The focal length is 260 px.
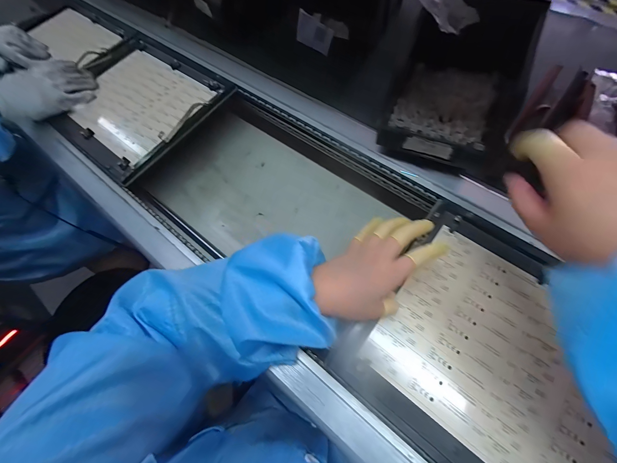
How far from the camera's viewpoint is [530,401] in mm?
282

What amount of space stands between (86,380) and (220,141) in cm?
47.8

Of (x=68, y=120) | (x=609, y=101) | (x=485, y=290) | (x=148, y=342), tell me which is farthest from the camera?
(x=68, y=120)

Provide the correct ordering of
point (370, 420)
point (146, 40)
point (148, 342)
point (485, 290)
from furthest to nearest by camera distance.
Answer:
1. point (146, 40)
2. point (485, 290)
3. point (370, 420)
4. point (148, 342)

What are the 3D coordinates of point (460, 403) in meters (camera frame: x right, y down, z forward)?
(0.167, 0.189, 0.287)

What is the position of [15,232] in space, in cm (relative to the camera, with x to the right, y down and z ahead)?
(-62.8, 0.2, 56.0)

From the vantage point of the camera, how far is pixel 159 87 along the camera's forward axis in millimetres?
543

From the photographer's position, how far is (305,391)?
295 millimetres

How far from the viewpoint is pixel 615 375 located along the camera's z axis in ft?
0.544

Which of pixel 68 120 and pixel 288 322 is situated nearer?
pixel 288 322

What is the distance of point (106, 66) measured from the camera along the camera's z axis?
602mm

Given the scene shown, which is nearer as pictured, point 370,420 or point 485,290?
point 370,420

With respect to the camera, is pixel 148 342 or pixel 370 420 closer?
pixel 148 342

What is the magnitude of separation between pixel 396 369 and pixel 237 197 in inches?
16.39

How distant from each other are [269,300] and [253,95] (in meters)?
0.418

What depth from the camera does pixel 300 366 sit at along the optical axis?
0.308 metres

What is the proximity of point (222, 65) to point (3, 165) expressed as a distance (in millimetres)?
467

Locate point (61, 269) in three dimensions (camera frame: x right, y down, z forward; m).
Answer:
(-0.661, 0.101, 0.698)

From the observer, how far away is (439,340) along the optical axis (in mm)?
313

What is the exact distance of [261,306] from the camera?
0.264 m

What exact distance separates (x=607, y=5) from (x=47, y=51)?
267.4 centimetres

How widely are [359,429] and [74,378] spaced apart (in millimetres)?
266

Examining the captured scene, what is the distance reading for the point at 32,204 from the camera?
0.599 meters
